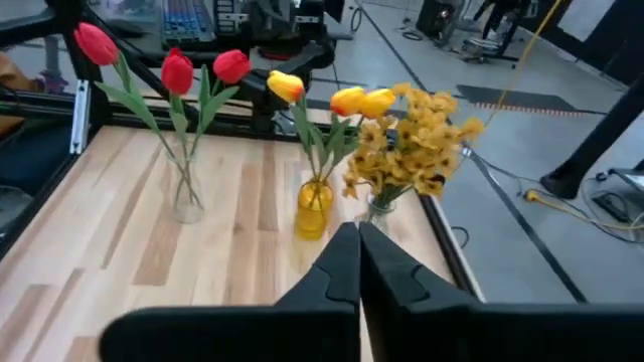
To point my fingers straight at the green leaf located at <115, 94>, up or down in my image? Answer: Up.
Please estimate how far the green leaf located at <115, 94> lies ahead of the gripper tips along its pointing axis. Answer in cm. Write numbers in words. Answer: Thirty-three centimetres.
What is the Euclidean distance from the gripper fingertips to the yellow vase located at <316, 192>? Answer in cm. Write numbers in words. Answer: Forty-five centimetres.
